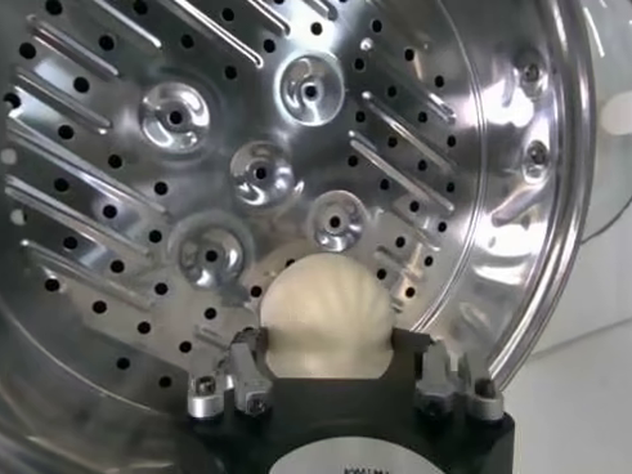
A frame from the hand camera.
From the viewpoint of this photo, the surface at (574, 106) is 7.9 in away.
When the perforated tray at (153, 193) and the surface at (612, 332) are compared by distance to the camera, the closer is the perforated tray at (153, 193).
Between the surface at (551, 199) and the surface at (452, 146), the one more in the foreground is the surface at (551, 199).
The Euclidean distance from the surface at (213, 75) to the surface at (452, 146) measures 5.9 in.
The surface at (79, 256) sits 8.3 in from the camera.
The camera sees the surface at (183, 180) at a depth of 8.6 in.
The camera is separated from the surface at (213, 75) by 8.5 in.
